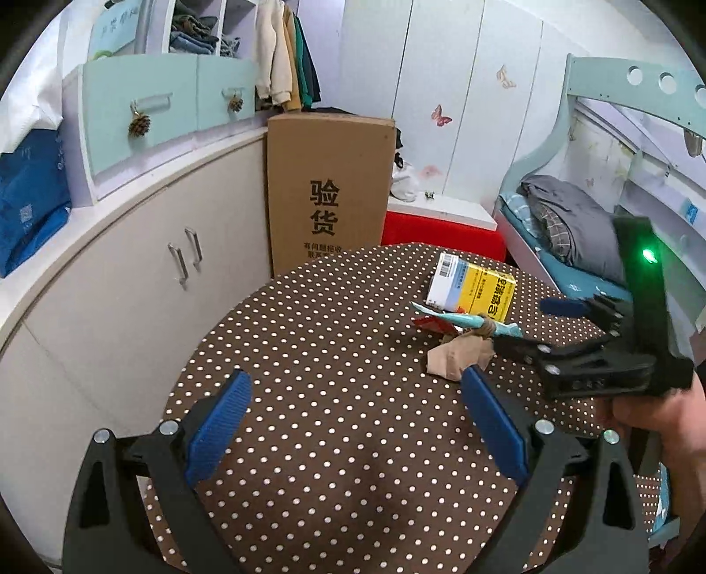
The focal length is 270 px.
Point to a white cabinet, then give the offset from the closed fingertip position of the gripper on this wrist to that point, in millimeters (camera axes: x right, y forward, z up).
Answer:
[132,274], offset (-392, 226, 70)

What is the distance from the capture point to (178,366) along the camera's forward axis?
0.525 metres

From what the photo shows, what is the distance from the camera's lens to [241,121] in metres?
0.763

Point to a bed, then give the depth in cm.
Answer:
(565, 221), 97.3 cm

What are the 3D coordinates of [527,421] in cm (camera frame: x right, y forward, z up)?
(5.7, 6.9, -4.2)

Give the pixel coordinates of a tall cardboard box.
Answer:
(329, 185)

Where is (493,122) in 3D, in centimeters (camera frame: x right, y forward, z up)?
(80.8, 119.2, 100.6)

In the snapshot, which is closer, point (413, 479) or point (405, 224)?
point (413, 479)

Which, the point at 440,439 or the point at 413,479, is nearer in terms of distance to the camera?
the point at 413,479

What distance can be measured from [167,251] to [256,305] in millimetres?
360

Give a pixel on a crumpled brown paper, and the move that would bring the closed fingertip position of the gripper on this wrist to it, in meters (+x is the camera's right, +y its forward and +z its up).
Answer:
(454, 357), offset (0.084, 0.084, -0.018)

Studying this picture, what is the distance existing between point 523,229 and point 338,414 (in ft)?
4.863

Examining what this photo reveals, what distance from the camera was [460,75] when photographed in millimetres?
1043

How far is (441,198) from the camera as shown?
1.494m

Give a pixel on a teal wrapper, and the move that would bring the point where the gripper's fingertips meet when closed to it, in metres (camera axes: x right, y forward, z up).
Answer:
[446,316], offset (0.077, 0.089, 0.016)

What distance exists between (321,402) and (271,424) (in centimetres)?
4.2

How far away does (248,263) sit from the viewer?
0.904 m

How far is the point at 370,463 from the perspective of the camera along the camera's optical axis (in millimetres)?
159

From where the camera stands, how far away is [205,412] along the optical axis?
0.077m

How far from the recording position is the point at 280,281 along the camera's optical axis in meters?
0.292

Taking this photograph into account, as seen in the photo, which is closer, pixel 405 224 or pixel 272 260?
pixel 272 260

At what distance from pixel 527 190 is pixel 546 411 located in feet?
5.177

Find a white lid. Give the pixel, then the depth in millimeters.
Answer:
[456, 211], 1365 millimeters
